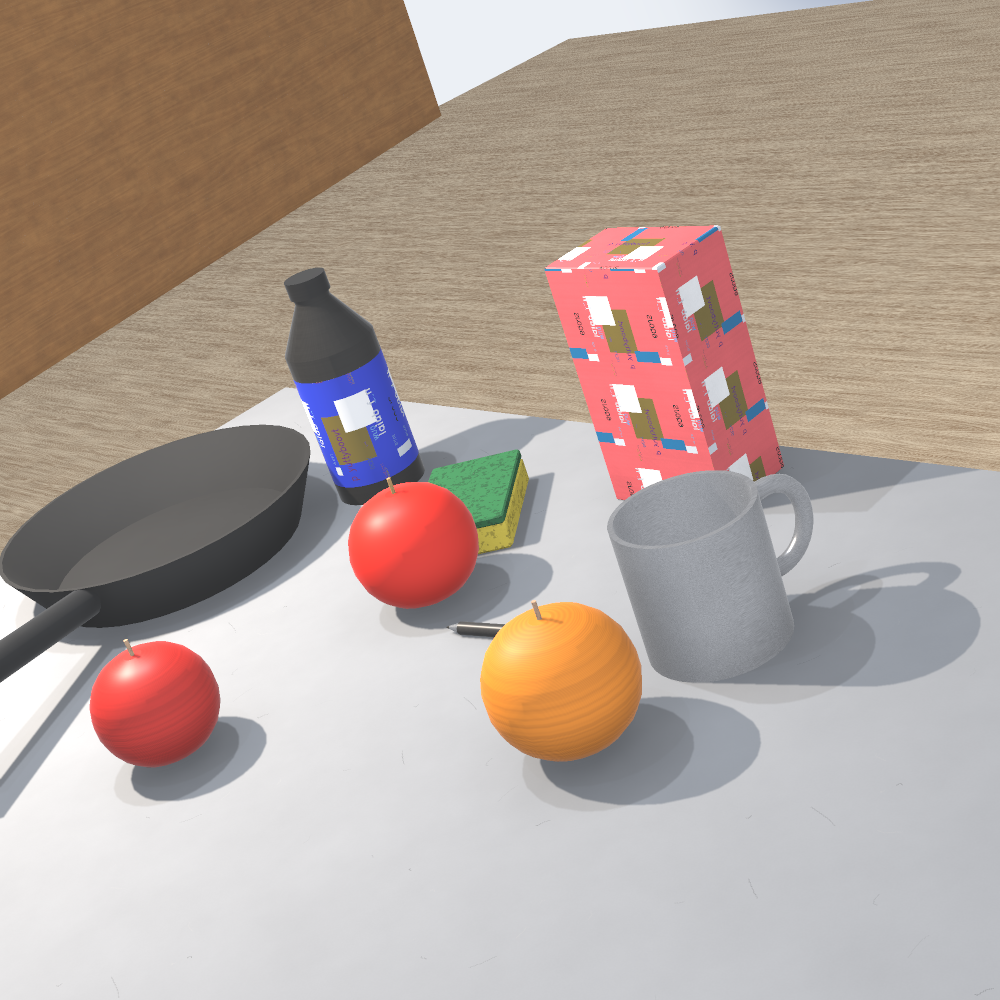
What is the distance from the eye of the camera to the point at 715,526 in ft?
2.970

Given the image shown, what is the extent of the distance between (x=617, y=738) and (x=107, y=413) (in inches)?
148.79

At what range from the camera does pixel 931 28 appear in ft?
17.573

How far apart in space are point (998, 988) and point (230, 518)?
76.2 centimetres

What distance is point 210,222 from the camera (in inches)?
218.37

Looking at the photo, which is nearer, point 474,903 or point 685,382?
point 474,903

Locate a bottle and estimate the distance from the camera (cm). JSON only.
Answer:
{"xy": [347, 392], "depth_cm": 117.0}

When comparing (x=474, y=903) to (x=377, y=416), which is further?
(x=377, y=416)

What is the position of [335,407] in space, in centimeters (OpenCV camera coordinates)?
(-11.6, -6.5, 117.4)

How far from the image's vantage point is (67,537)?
1.277 metres

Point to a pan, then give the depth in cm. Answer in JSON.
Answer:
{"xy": [154, 530], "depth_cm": 128.0}

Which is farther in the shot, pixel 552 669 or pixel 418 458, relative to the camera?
pixel 418 458

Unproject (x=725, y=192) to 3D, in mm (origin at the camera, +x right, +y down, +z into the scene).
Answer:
(604, -824, 4467)

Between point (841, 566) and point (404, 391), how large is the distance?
9.780 ft

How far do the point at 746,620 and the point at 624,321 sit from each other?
22.8cm

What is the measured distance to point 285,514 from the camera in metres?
1.168

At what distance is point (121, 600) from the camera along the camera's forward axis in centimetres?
112.5

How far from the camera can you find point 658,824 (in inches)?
30.31

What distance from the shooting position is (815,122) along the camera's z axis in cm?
480.1
